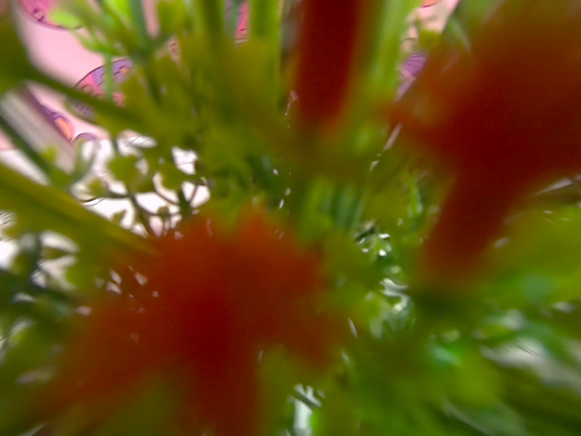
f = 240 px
Along the camera's viewing axis, pixel (x=355, y=361) is 3 inches out.
Pixel (x=203, y=375) has a depth from the camera of 3 inches.
The distance from the camera to pixel (x=367, y=339) is 3 inches.
The segment joining pixel (x=378, y=339) and pixel (x=203, y=403) has a length of 2 inches.
Along the camera's viewing axis, pixel (x=378, y=339) is 3 inches out.
